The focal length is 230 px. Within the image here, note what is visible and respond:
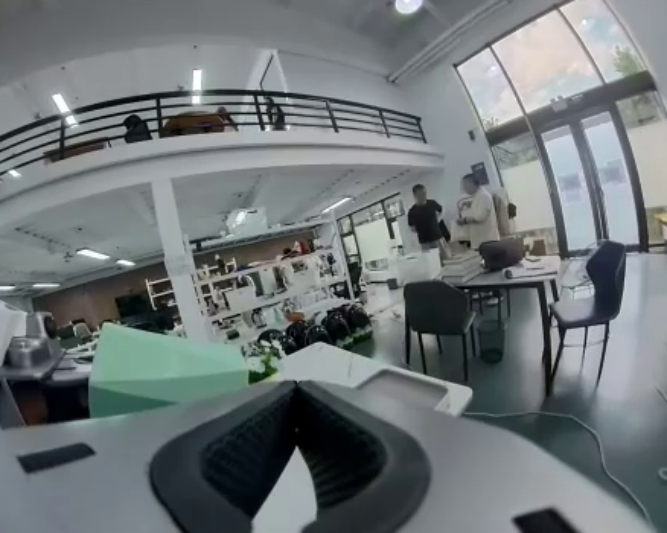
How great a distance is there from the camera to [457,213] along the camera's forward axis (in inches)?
187.14

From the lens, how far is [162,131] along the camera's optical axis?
2219 millimetres

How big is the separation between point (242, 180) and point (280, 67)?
2.284 metres

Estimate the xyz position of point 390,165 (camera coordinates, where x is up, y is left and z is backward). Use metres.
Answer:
(1.772, -1.033, -3.897)

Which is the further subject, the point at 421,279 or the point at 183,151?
the point at 183,151

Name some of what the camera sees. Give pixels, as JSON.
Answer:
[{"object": "cup", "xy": [160, 372]}]

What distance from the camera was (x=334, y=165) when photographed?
3230 mm

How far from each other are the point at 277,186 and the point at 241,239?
1.951 m

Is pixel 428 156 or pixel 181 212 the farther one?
pixel 428 156

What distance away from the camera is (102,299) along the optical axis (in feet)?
16.008

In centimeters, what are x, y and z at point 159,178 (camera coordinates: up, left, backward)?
(97.7, 184.7, -196.5)

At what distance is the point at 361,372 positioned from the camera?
0.699 metres

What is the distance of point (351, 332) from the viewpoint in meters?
2.634

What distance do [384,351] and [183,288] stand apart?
2.234 meters

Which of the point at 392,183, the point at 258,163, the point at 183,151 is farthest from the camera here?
the point at 392,183

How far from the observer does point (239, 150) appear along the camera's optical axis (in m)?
2.448

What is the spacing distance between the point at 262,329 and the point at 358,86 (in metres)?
5.044

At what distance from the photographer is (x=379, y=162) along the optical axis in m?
3.691
